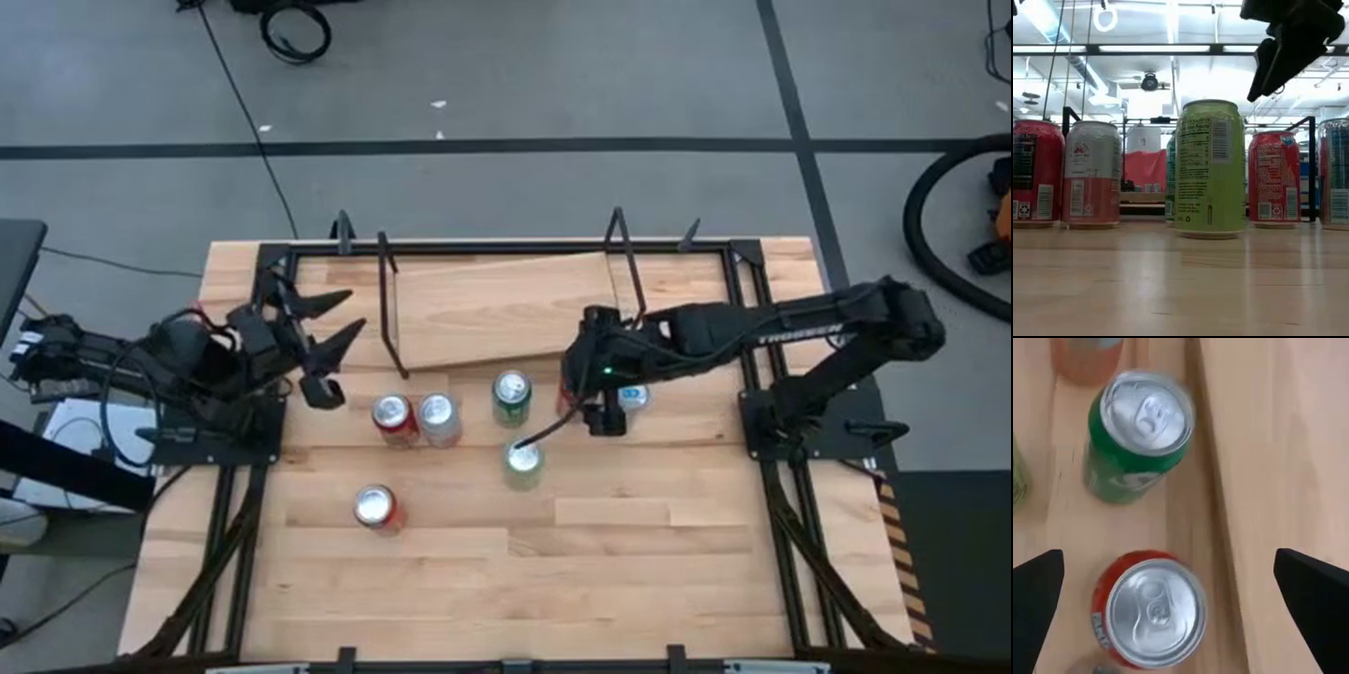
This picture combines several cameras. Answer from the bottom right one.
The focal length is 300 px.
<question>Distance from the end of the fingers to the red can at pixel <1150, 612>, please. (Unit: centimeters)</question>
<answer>5.6</answer>
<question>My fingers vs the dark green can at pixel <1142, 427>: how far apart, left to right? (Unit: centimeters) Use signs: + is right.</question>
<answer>-1.3</answer>
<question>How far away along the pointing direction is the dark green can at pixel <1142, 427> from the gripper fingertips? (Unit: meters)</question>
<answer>0.079</answer>
